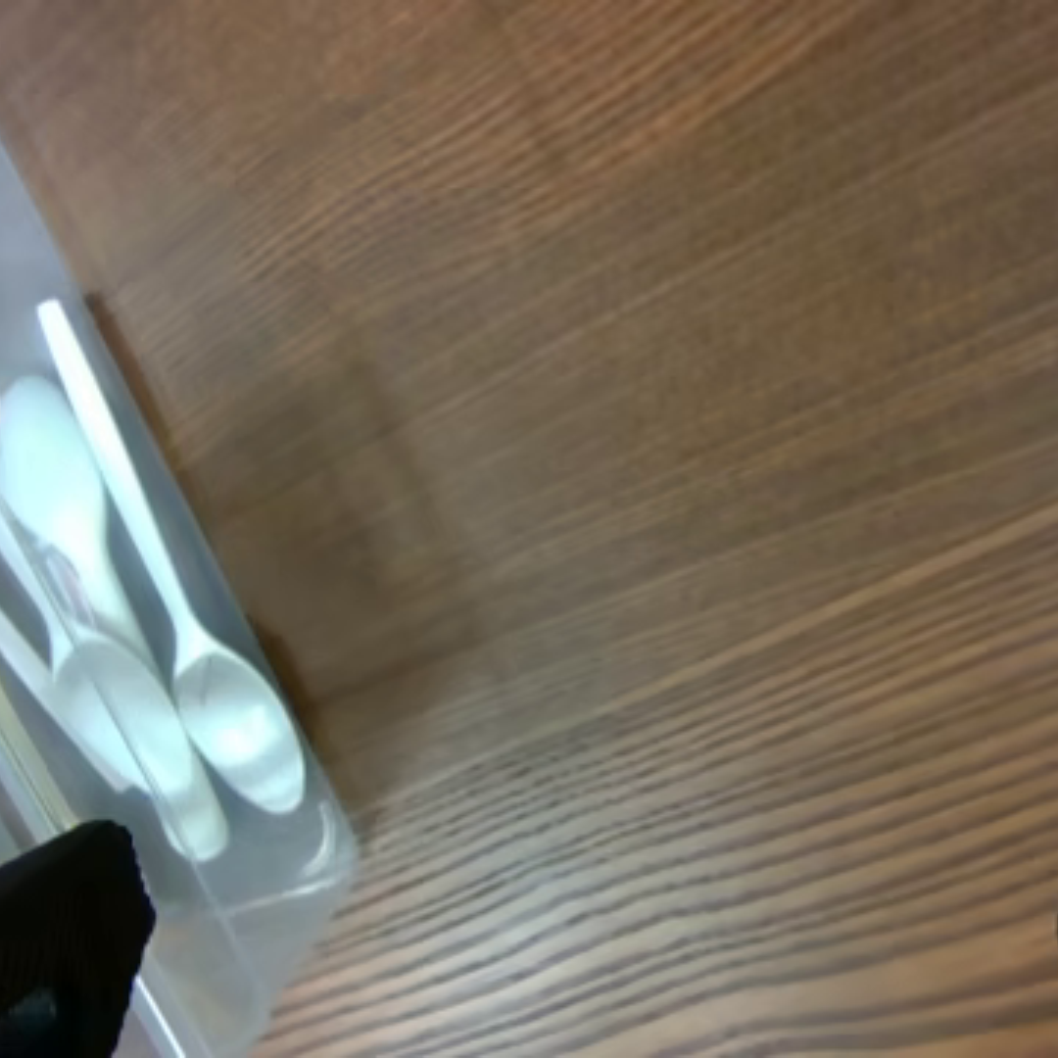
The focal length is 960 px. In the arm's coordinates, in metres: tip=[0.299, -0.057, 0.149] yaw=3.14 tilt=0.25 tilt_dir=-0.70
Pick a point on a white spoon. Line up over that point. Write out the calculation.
White spoon: pixel (45, 480)
Spot straight below the gripper: (726, 498)
Offset right in the image ~ -0.207 m
Offset up in the image ~ -0.006 m
Image right, in the arm's axes = (cos(yaw), sin(yaw)) = (cos(3.14), sin(3.14)) = (-1.000, 0.002)
Image up, in the arm's axes = (-sin(yaw), cos(yaw)) = (-0.002, -1.000)
Move = offset right * image right + offset up * image up = -0.207 * (-1.000, 0.002) + (-0.006) * (-0.002, -1.000) = (0.207, 0.006) m
Target = tip + move = (0.299, -0.057) + (0.207, 0.006) = (0.506, -0.051) m
Distance to move = sqrt(0.207**2 + 0.006**2) = 0.207 m
Lined up before the move (within 0.02 m)? 0.207 >= 0.02, so no
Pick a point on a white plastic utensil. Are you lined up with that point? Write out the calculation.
White plastic utensil: pixel (230, 703)
Spot straight below the gripper: (726, 498)
Offset right in the image ~ -0.150 m
Offset up in the image ~ -0.074 m
Image right, in the arm's axes = (cos(yaw), sin(yaw)) = (cos(3.14), sin(3.14)) = (-1.000, 0.002)
Image up, in the arm's axes = (-sin(yaw), cos(yaw)) = (-0.002, -1.000)
Move = offset right * image right + offset up * image up = -0.150 * (-1.000, 0.002) + (-0.074) * (-0.002, -1.000) = (0.150, 0.074) m
Target = tip + move = (0.299, -0.057) + (0.150, 0.074) = (0.449, 0.017) m
Distance to move = sqrt(0.150**2 + 0.074**2) = 0.167 m
Lined up (within 0.02 m)? 0.167 >= 0.02, so no
